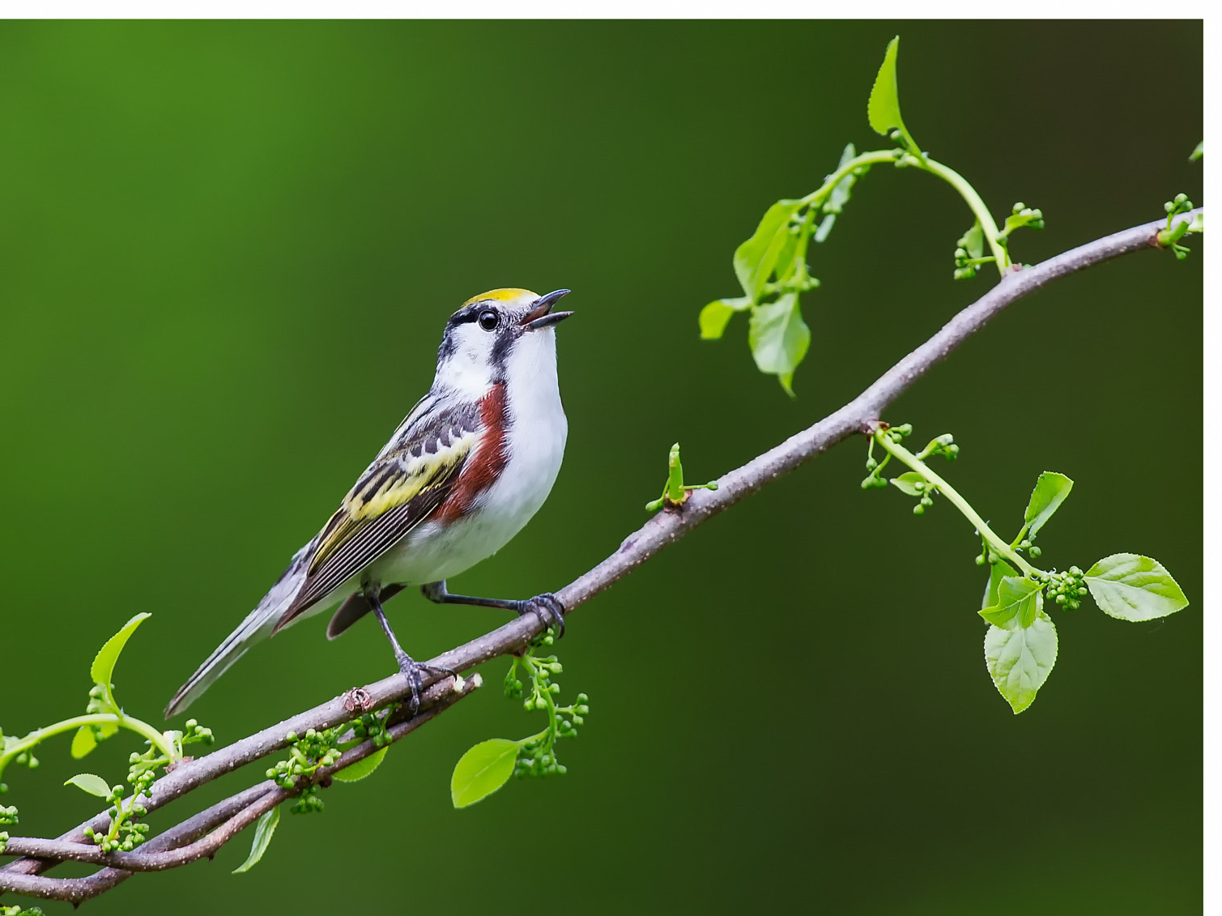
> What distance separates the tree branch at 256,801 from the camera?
35.2 centimeters
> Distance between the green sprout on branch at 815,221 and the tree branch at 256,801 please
15.6 centimeters
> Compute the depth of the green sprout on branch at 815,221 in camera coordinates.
38.5 centimeters
